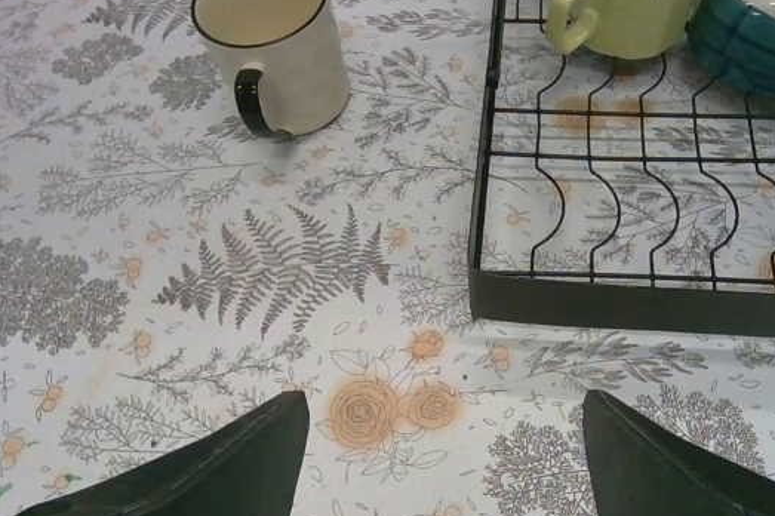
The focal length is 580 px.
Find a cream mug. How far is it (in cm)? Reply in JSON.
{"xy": [264, 20], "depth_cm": 40.1}
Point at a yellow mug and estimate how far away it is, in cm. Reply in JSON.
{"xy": [630, 12], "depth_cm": 38.0}
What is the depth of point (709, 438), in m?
0.328
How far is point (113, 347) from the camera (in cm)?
37.1
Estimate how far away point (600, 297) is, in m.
0.299
